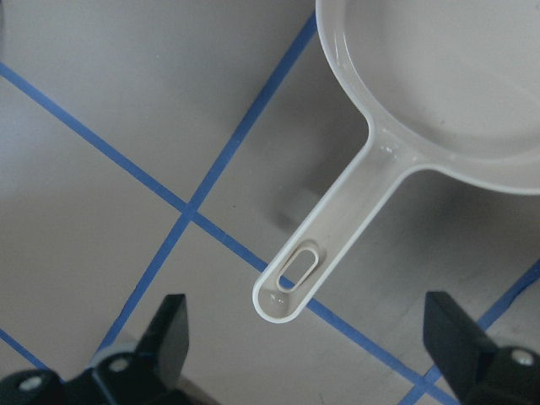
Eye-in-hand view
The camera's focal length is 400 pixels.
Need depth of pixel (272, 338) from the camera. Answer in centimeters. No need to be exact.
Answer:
34 cm.
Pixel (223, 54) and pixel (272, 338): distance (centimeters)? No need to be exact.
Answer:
24 cm.
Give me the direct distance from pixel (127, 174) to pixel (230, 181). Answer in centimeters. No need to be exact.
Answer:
9 cm.
